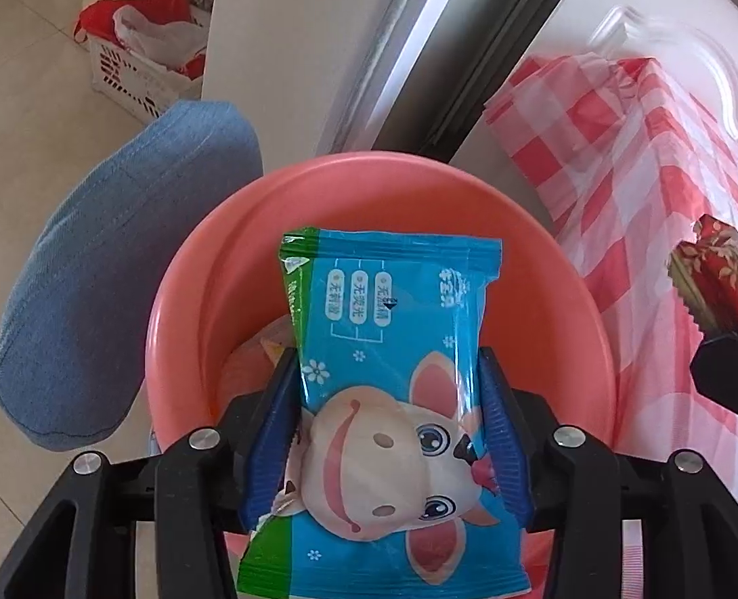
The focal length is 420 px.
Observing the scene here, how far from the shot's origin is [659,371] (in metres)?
0.131

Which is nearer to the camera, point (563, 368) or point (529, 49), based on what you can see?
point (563, 368)

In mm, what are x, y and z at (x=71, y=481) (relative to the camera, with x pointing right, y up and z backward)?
(-58, -38, -61)

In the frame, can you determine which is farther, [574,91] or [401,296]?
[574,91]

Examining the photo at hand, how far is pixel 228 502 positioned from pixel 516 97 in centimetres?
56.0

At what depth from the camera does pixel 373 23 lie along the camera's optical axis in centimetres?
23.9

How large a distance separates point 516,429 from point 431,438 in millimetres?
28

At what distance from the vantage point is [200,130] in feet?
0.709

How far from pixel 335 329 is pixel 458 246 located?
46mm

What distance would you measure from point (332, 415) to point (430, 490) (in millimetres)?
32

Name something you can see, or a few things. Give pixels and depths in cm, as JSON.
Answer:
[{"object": "pink basin", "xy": [391, 185], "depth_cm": 21.8}, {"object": "white laundry basket", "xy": [147, 70], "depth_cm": 65.2}, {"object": "red packet", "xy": [720, 283], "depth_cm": 7.0}, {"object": "blue wipes packet", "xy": [391, 347], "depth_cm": 11.4}]

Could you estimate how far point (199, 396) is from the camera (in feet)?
0.409

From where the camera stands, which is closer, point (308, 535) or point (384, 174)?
point (308, 535)

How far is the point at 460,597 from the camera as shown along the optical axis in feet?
0.285

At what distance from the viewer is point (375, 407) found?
0.346 ft

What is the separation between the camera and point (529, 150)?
0.505m

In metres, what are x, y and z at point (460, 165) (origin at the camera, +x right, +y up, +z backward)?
(0.147, 0.216, -0.638)

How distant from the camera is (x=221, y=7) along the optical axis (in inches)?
13.45
